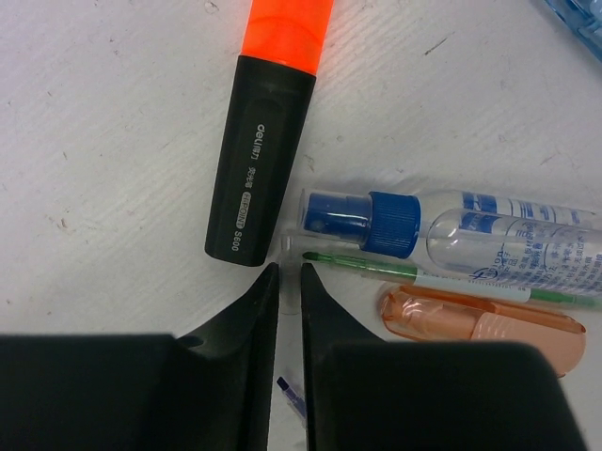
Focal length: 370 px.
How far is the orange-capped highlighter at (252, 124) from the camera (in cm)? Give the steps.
Actual size ≈ 2.5 cm
Opposite edges: (227, 119), (299, 135)
Apparent size = √((299 - 227)² + (135 - 119)²) = 74 px
Distance = focal length · actual size / apparent size = 370 · 2.5 / 74 = 12.5 cm
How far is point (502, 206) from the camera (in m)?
0.129
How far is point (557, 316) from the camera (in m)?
0.151
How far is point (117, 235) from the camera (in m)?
0.147
